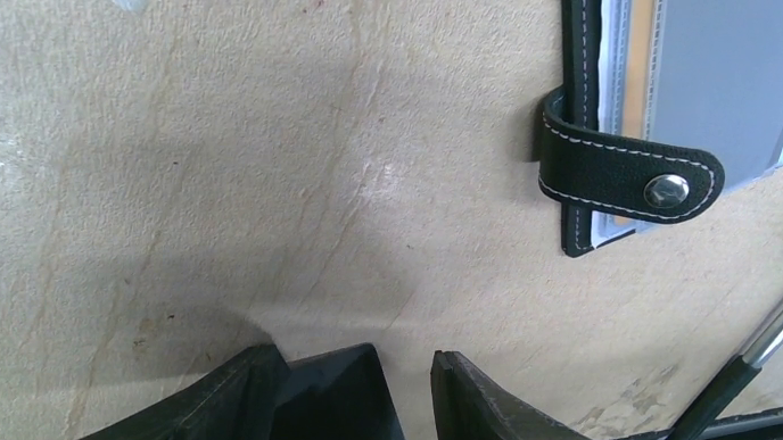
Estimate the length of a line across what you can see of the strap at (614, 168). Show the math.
Real size ≈ 4.4 cm
Edges: (542, 136), (705, 208)
Size in the image = √((705 - 542)² + (208 - 136)²) = 178 px
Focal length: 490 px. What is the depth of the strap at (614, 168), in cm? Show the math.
Distance from the camera = focal length · real size / size in the image = 490 · 4.4 / 178 = 12.1 cm
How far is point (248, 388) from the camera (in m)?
0.114
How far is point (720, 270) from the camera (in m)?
0.212
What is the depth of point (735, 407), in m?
0.315
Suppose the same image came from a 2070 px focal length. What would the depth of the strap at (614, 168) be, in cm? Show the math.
Distance from the camera = focal length · real size / size in the image = 2070 · 4.4 / 178 = 51.2 cm
